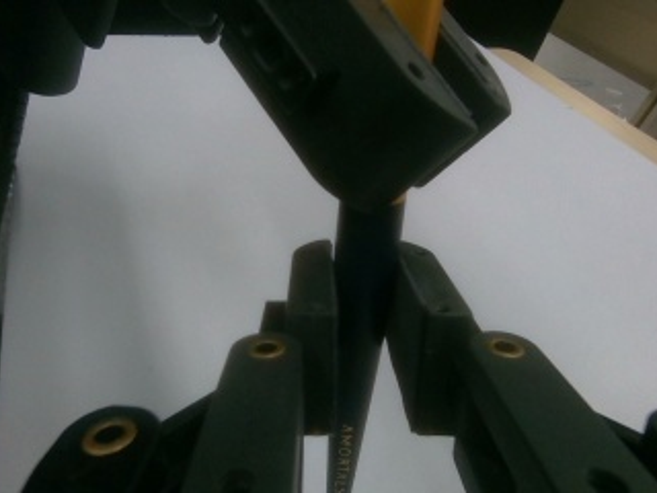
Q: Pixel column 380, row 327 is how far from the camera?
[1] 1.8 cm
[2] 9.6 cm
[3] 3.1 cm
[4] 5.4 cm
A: [2]
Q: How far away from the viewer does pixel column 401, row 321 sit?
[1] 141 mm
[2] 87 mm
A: [2]
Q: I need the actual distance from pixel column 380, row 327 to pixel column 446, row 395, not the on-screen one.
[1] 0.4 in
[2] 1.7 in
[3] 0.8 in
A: [3]
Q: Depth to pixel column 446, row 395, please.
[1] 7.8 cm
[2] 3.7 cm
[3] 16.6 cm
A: [1]
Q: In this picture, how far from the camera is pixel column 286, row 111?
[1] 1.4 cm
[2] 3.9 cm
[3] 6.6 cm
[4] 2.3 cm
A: [3]
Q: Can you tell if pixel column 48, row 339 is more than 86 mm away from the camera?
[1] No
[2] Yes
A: [2]
